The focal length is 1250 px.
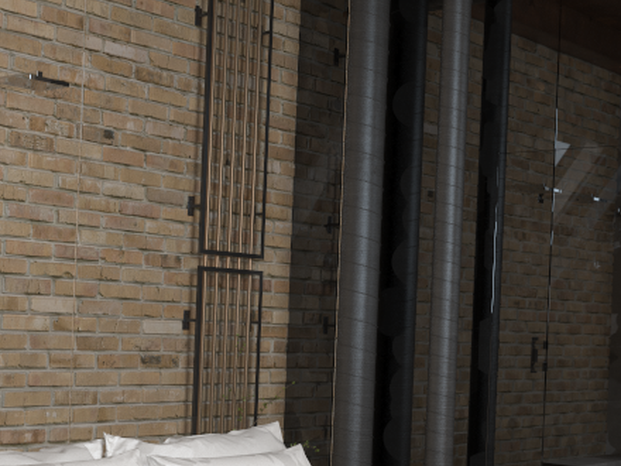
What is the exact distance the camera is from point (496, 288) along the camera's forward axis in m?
5.81

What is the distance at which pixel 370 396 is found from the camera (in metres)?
6.02

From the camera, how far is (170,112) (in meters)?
4.54

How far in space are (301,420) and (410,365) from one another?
3.78 feet

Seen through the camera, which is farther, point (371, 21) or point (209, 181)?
point (371, 21)

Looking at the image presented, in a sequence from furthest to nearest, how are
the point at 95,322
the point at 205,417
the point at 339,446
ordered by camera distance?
1. the point at 339,446
2. the point at 205,417
3. the point at 95,322

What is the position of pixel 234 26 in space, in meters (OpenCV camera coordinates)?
(-0.29, -0.78, 4.81)

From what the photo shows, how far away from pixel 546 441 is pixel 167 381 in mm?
1949

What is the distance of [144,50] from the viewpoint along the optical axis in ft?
14.6

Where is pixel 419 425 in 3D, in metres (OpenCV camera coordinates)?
(0.53, 0.93, 6.01)

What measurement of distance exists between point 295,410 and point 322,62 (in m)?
1.43

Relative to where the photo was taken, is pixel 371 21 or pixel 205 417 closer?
pixel 205 417

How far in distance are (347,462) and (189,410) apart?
5.18 ft

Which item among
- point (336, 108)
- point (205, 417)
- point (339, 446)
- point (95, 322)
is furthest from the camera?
point (339, 446)

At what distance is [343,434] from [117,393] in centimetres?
190

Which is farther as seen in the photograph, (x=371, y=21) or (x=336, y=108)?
(x=371, y=21)

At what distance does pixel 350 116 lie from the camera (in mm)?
6108

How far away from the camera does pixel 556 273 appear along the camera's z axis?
5.61m

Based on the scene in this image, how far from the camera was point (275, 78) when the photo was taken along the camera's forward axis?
498 centimetres

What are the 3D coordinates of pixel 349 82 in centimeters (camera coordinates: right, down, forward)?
(19, -72, 614)

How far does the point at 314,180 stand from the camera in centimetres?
515

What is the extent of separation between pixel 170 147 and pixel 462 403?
2122mm

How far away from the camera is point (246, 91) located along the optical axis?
191 inches
